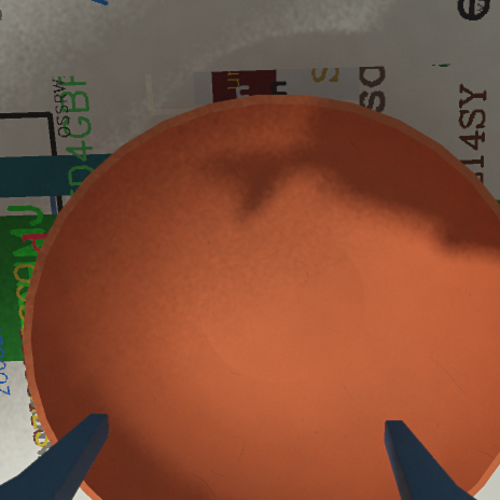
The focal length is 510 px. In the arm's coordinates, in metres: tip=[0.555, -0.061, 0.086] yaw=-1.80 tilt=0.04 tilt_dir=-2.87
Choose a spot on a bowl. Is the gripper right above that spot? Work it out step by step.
Bowl: at (281, 307)
Where the gripper would land: (259, 298)
Gap right in the image ~ 0.010 m
Gap up in the image ~ -0.005 m
Image right, in the arm's axes = (cos(yaw), sin(yaw)) = (cos(-1.80), sin(-1.80)) = (-0.227, -0.974)
Image up, in the arm's axes = (-sin(yaw), cos(yaw)) = (0.974, -0.227)
Move = gap right * image right + gap up * image up = 0.010 * (-0.227, -0.974) + (-0.005) * (0.974, -0.227) = (-0.007, -0.009) m
Goal = tip + move = (0.555, -0.061) + (-0.007, -0.009) = (0.548, -0.070) m
Length of the move = sqrt((-0.007)**2 + (-0.009)**2) = 0.011 m
Lined up (within 0.02 m)? 0.011 < 0.02, so yes
